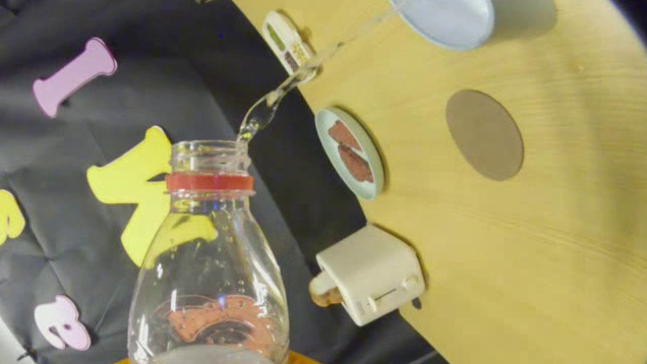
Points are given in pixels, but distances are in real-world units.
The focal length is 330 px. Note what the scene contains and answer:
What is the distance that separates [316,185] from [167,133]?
1.305ft

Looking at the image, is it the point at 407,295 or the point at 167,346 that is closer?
the point at 167,346

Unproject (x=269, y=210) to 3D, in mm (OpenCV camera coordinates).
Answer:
(-131, 77, 797)

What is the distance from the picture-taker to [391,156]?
48.2 cm

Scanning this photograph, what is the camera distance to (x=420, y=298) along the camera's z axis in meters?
0.65

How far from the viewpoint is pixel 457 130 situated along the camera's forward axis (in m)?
0.29

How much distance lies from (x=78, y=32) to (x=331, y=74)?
796 millimetres

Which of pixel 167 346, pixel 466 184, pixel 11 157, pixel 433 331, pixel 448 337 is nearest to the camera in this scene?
pixel 167 346

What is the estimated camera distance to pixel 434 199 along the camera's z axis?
0.42 m

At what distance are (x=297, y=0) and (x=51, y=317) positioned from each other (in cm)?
126.9

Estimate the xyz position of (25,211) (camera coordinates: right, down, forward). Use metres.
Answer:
(-0.919, 0.076, 0.733)

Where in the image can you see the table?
(561, 273)

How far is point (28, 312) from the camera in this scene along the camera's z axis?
0.75 meters

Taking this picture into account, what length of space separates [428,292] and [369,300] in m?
0.13

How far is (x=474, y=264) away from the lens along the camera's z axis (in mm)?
374

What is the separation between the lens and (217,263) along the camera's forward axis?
0.300 feet

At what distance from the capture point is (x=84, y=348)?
0.79 meters

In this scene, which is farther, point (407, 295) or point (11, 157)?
point (11, 157)
